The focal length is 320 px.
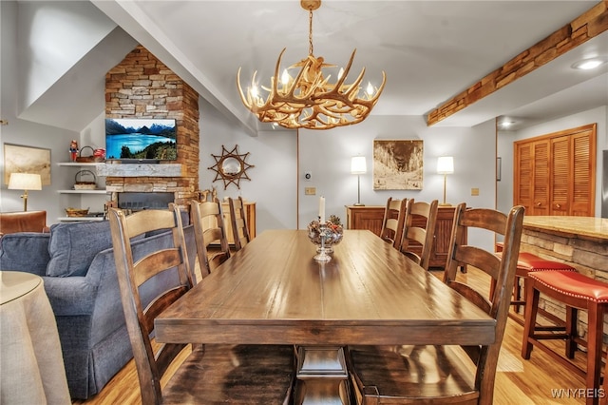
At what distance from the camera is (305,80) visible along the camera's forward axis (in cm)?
241

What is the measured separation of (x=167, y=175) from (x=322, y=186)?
2.56 meters

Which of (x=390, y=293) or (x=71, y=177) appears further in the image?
(x=71, y=177)

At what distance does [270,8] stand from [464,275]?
12.5ft

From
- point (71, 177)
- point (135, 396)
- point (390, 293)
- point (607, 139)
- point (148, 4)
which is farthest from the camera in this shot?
point (71, 177)

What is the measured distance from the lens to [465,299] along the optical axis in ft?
3.36

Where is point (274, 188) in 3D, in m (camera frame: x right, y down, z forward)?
(-0.60, -0.28, 6.39)

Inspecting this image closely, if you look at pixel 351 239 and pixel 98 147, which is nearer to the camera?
pixel 351 239

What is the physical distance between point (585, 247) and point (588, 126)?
378 cm

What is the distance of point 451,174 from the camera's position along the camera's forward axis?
16.8 ft

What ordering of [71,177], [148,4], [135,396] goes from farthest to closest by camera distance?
[71,177], [148,4], [135,396]

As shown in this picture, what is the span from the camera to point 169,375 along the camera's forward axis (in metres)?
1.95

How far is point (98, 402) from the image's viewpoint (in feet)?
5.50

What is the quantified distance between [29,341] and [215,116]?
5530 mm

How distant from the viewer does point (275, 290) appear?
1111 mm

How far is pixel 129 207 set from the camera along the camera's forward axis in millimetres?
5406

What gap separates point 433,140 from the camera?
16.9ft

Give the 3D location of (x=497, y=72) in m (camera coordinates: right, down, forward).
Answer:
(1.99, -1.33, 3.28)

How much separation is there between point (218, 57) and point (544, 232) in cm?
322

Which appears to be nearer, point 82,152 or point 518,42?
point 518,42

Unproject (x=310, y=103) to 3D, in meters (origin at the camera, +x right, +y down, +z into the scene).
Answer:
(0.04, -0.67, 2.15)

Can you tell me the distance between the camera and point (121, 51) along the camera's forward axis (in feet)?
16.5

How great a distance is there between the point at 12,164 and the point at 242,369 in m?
5.25
